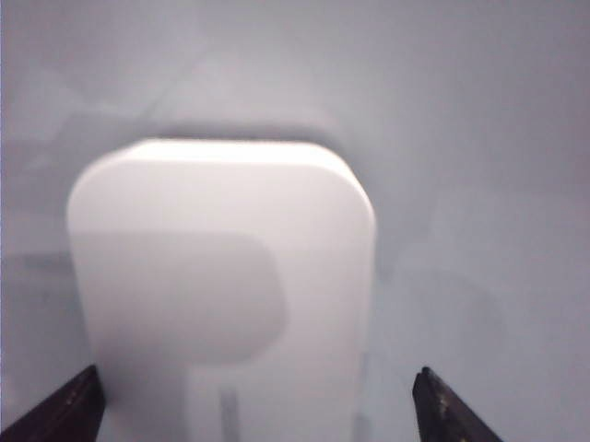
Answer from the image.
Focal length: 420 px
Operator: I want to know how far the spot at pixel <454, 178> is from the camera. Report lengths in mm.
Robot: I'd estimate 109 mm.
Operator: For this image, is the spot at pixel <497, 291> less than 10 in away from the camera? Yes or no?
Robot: Yes
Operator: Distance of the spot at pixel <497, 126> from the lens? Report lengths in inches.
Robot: Somewhere near 4.1 in.
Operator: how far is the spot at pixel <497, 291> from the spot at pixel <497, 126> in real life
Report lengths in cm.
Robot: Best guess: 4.8 cm.
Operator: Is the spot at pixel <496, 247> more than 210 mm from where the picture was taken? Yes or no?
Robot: No
